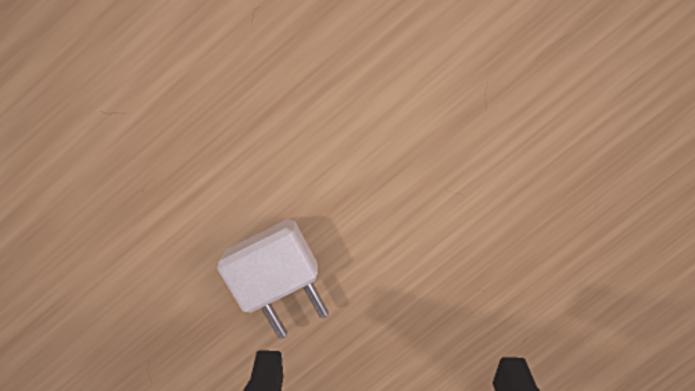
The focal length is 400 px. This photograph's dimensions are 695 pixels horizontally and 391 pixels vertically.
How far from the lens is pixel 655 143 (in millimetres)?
173

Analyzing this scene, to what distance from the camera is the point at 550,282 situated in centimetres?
18.4

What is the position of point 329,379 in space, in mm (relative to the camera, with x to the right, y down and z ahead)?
(-8, 82, 185)

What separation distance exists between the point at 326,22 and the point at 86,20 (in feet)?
0.284

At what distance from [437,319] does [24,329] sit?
0.173 m

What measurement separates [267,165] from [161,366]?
9.9cm

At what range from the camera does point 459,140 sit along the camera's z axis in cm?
16.5

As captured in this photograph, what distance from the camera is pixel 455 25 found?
0.506 ft

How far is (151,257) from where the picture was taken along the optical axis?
0.540 feet

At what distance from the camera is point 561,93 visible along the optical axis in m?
0.164

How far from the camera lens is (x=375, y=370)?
18.6cm

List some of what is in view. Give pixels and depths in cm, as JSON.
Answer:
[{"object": "plug", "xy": [271, 271], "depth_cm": 15.3}]

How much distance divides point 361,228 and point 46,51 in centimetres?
13.5

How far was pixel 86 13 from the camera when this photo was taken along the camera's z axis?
0.142 meters

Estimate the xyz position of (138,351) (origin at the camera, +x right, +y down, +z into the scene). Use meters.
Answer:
(-0.089, 0.066, 0.173)
